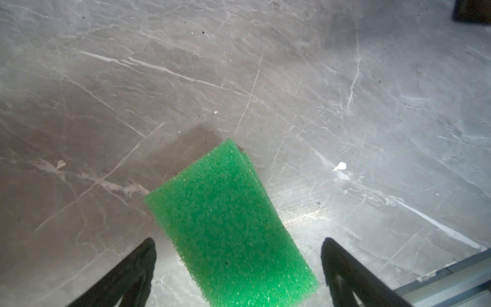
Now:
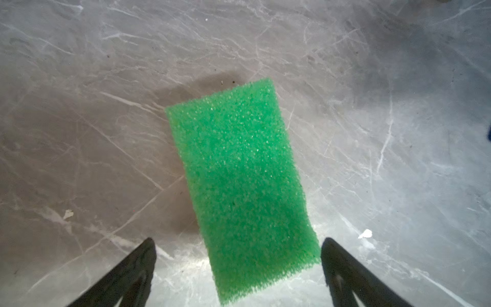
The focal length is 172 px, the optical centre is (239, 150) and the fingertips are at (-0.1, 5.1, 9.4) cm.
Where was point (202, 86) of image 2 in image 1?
[173, 38]
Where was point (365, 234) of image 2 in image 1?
[340, 167]
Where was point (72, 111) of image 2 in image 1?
[55, 71]
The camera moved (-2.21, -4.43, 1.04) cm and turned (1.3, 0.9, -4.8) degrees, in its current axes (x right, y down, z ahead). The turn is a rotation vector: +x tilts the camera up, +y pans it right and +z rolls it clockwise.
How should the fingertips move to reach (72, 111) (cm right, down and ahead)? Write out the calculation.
Match in image 1: (55, 71)
Lens distortion: small
Corrected for the turn = (55, 71) rotated by (-1.3, -0.9, 4.8) degrees = (58, 59)
Disparity in y = 59 − 111 = -52 px
Pixels from centre = 59 − 150 = -91 px
Depth = (focal length × move down − pixels from centre × move ahead) / disparity = (172 × (-4.43) − (-91) × 1.04) / (-52) = (-761.96 − (-94.64)) / (-52) = -667.32 / (-52) = 12.8 cm
Right of the camera ≈ -12.5 cm
Down from the camera ≈ -2.7 cm
Offset = (right, down, depth) − fingertips = (-12.5, -2.7, 12.8) − (-0.1, 5.1, 9.4) = (-12.4, -7.8, 3.4) cm
Between the fingers? no
